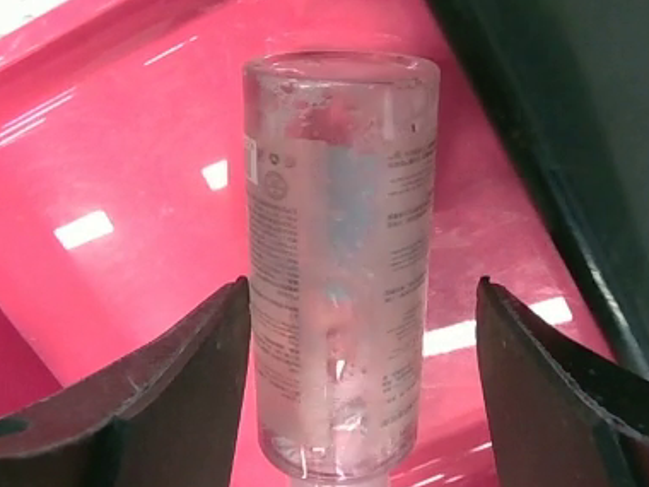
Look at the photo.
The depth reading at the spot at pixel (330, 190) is 13.1 centimetres.
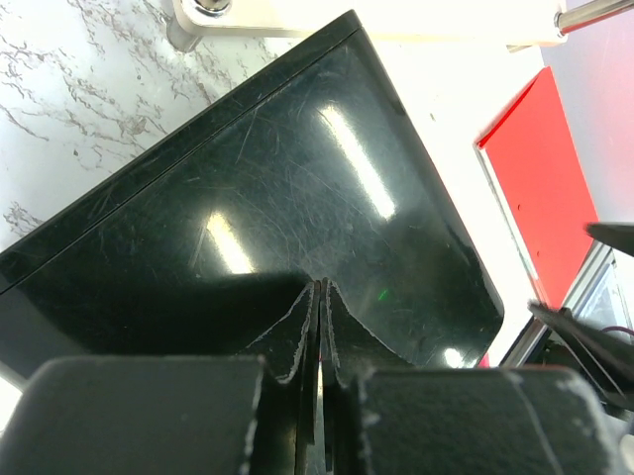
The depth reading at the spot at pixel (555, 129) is 61.1 centimetres.
